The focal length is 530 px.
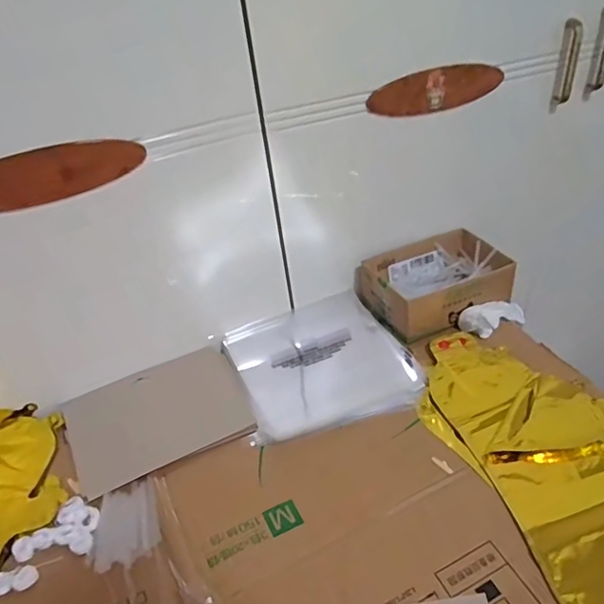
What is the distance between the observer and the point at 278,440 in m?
0.599

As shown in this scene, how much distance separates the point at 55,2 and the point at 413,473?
0.664 meters

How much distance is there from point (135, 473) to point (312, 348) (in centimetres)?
27.6

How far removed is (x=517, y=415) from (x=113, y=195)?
551 millimetres

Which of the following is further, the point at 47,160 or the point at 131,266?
the point at 131,266

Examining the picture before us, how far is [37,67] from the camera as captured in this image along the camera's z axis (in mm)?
695

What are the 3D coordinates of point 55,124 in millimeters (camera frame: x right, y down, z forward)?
(-290, -205, 712)

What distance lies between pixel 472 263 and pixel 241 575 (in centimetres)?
55.1

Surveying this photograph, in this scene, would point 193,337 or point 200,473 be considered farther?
point 193,337

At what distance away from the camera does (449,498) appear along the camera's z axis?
0.518 meters

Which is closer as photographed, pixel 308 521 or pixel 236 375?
pixel 308 521

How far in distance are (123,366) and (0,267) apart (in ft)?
0.601

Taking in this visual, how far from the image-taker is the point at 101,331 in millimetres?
728

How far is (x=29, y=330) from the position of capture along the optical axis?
0.687 m

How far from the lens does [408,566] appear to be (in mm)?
468

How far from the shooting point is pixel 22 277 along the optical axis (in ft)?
2.209

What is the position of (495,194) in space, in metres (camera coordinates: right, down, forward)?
(0.524, -0.277, 1.423)

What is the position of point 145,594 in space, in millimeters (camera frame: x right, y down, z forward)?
(-141, 272, 479)

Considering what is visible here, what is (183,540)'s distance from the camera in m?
0.518

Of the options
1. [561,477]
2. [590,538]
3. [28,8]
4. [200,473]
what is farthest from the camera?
[28,8]

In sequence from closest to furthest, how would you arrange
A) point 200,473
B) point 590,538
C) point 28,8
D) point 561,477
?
point 590,538, point 561,477, point 200,473, point 28,8

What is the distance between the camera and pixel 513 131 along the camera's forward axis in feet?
4.206

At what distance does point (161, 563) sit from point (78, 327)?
0.336 m
